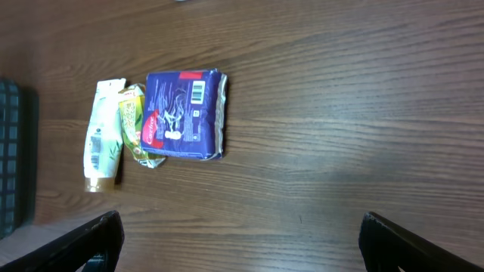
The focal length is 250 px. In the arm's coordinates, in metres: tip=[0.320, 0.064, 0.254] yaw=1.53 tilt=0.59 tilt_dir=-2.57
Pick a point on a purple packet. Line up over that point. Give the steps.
Purple packet: pixel (182, 134)
Spot straight below the gripper: (308, 167)
Offset right in the image ≈ -0.171 m
Offset up in the image ≈ 0.045 m
Image right, in the arm's axes = (cos(yaw), sin(yaw)) = (cos(1.53), sin(1.53)) = (0.041, 0.999)
Image up, in the arm's axes = (-sin(yaw), cos(yaw)) = (-0.999, 0.041)
Move = offset right × image right + offset up × image up = -0.171 × (0.041, 0.999) + 0.045 × (-0.999, 0.041) = (-0.052, -0.169) m
Goal = tip + move = (0.320, 0.064) + (-0.052, -0.169) = (0.268, -0.105) m
Distance to move = √((-0.052)² + (-0.169)²) = 0.177 m
Already lined up (within 0.02 m)? 0.177 ≥ 0.02, so no
